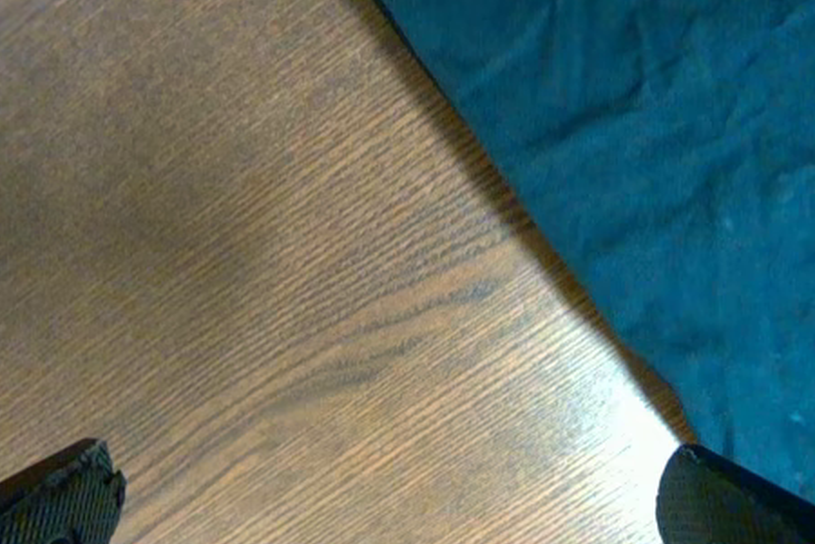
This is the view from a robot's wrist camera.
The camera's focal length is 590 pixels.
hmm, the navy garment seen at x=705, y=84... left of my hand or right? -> Should be right.
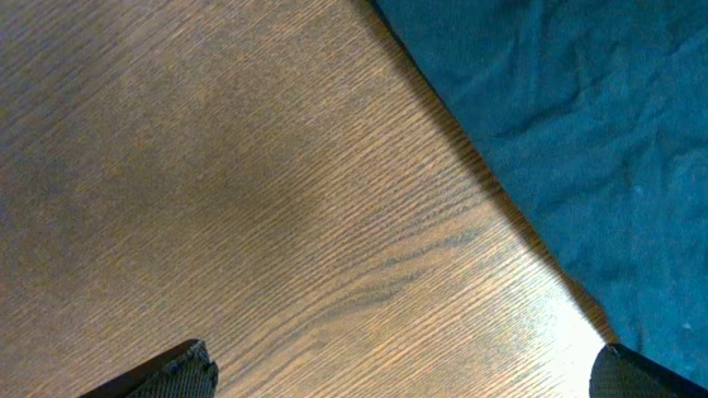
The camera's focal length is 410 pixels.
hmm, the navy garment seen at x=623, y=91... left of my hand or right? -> Should be right.
